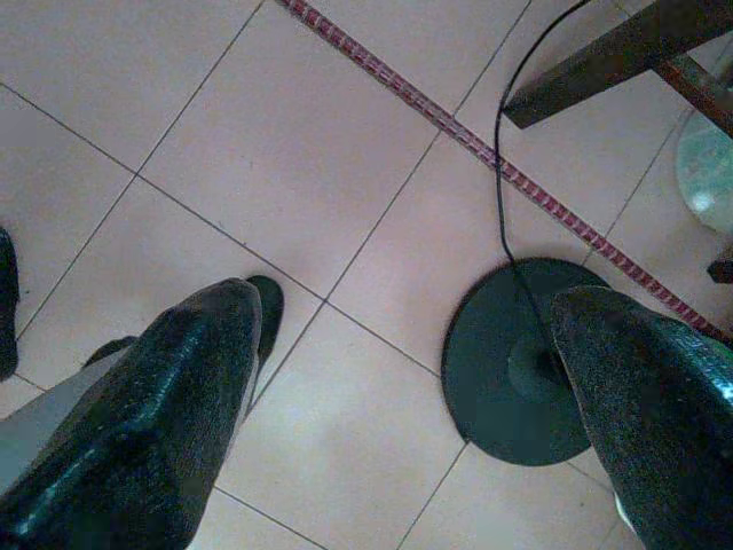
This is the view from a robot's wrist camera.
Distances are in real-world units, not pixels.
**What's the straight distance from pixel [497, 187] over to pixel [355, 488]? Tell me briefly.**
distance from pixel [497, 187] to pixel [355, 488] is roughly 19 in

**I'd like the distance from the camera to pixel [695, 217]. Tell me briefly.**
Pixel [695, 217] is at a depth of 28 in.

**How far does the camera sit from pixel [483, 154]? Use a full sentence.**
Seen from the camera, pixel [483, 154] lies at a depth of 26 in.

